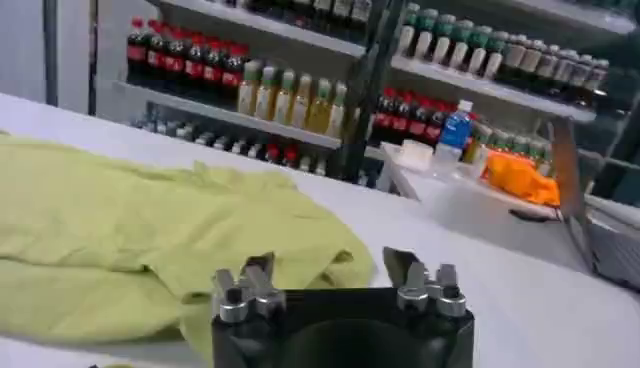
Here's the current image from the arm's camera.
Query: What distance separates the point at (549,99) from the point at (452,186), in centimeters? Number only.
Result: 85.3
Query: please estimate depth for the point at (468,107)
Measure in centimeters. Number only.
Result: 83.1
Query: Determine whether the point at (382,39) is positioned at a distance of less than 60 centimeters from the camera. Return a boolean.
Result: false
